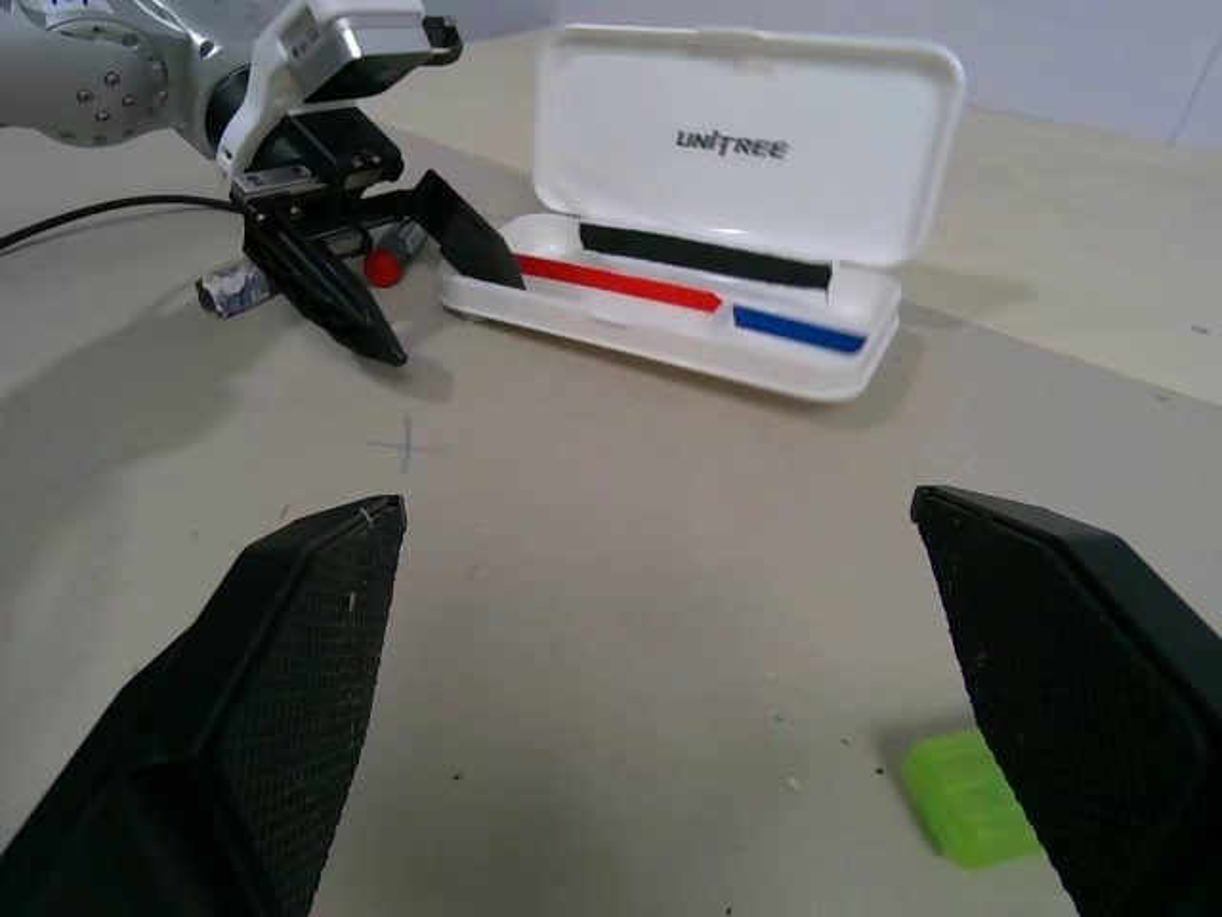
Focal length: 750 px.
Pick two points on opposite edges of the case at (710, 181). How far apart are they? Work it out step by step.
Real size ≈ 20.3 cm
Opposite edges: (538, 138), (925, 235)
Size in the image = sqrt((925 - 538)^2 + (235 - 138)^2) = 399 px
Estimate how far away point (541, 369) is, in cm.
32.0
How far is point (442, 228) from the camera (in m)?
0.361
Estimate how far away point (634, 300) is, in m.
0.353
